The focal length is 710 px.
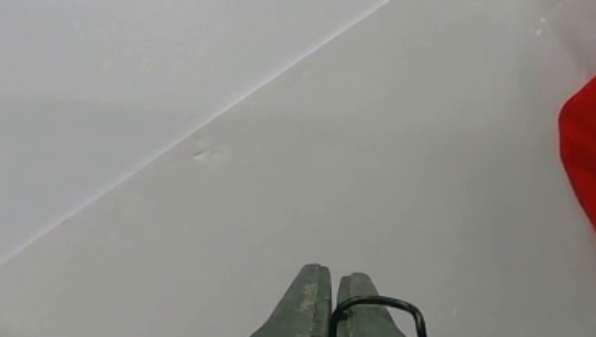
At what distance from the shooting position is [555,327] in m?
0.865

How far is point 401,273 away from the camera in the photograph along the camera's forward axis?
2.669 feet

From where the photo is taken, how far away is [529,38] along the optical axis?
79.8 cm

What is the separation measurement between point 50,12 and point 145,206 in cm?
20.9

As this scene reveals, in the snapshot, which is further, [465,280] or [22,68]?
[465,280]

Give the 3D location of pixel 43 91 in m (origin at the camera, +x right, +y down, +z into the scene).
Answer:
(-0.245, -0.074, 0.705)

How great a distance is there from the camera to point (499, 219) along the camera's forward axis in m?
0.827

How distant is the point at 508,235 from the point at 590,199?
107 millimetres

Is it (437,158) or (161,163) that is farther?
(437,158)

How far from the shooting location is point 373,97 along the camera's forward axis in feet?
2.539

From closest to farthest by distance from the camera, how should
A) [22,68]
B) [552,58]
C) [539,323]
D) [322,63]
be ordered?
[22,68], [322,63], [552,58], [539,323]

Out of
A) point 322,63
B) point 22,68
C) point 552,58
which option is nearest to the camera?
point 22,68

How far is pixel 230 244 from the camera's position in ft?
2.518

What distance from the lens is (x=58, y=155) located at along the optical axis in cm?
71.8

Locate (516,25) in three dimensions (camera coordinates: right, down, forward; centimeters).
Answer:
(24.7, -16.0, 79.2)

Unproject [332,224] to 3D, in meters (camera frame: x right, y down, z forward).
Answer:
(0.040, 0.063, 0.787)

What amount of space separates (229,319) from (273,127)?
216 millimetres

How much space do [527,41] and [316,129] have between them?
0.866ft

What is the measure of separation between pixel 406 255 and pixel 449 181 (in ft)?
0.322

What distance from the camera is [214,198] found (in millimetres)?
756

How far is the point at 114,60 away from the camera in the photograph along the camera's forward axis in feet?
2.345

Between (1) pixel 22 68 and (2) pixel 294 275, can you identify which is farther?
(2) pixel 294 275

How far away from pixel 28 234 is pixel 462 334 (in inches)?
19.70
